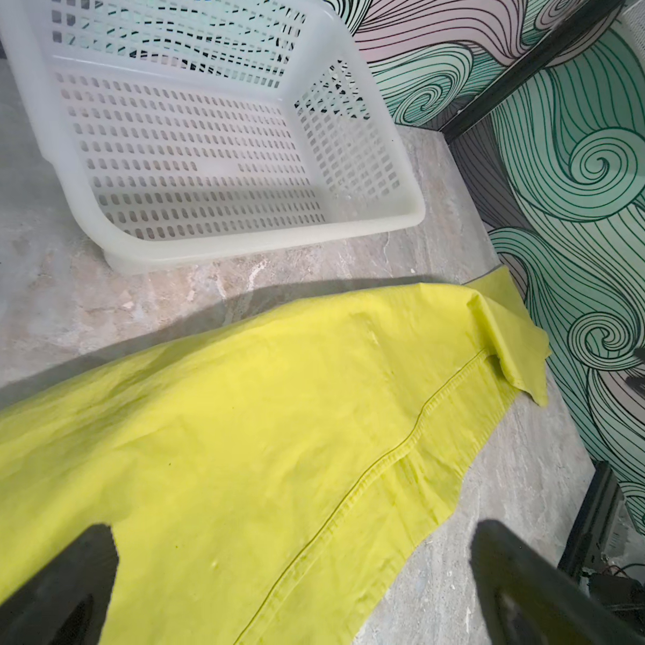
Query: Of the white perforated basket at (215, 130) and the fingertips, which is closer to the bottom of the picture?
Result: The fingertips.
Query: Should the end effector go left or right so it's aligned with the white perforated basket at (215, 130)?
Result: Left.
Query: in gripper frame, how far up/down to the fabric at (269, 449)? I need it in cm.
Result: Down by 14.4 centimeters.
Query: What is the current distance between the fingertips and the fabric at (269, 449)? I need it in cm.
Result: 22.8 centimeters.
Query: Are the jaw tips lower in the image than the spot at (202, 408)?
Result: Yes.
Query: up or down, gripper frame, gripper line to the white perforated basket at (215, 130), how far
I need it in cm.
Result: Up by 8.9 centimeters.
